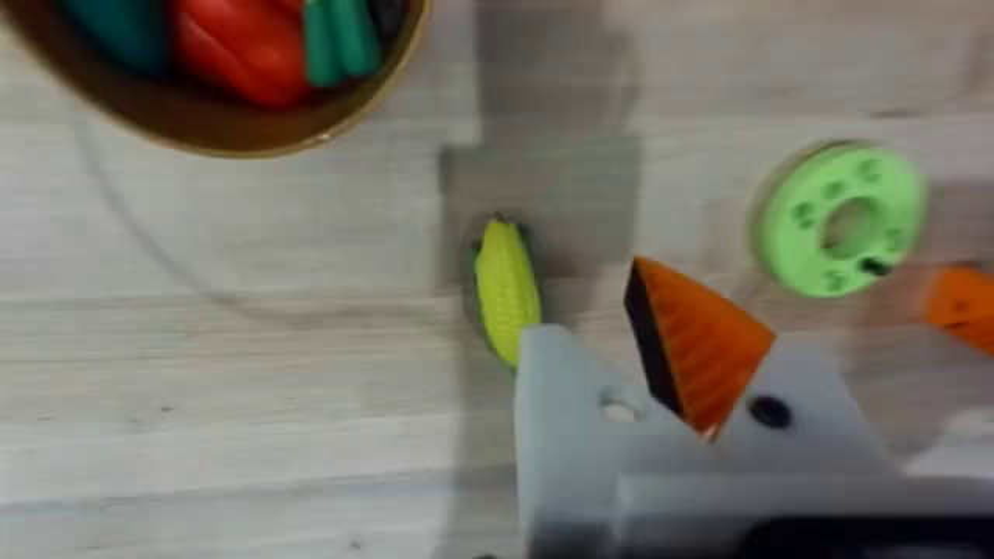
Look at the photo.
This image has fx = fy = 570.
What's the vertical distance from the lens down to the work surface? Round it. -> It's 31cm up.
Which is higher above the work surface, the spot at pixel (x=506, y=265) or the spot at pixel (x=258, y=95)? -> The spot at pixel (x=258, y=95) is higher.
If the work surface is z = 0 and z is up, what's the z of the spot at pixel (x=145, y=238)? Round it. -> It's 0cm up.
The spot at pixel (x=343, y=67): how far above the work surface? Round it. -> It's 5cm up.
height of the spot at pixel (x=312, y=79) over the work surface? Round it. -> Its height is 5cm.
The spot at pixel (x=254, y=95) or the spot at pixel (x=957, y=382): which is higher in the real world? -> The spot at pixel (x=254, y=95) is higher.
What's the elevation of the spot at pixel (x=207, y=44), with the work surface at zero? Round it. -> It's 5cm up.
